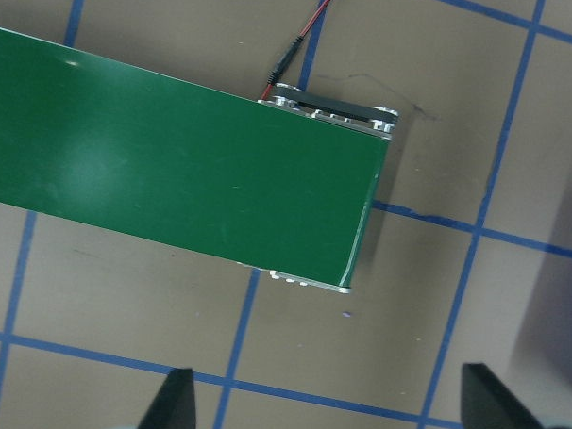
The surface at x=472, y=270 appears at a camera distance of 51.1 centimeters.
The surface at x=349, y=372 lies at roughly 51.3 centimeters from the camera.
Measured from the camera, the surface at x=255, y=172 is 40.9 centimeters away.
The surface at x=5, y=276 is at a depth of 47.1 centimeters.
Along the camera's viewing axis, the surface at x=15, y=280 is 47.3 centimeters out.
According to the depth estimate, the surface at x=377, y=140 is 41.1 centimeters from the camera.
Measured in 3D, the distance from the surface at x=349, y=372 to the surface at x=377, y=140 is 27.7 centimeters.
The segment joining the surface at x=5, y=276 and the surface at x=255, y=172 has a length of 29.9 centimeters.
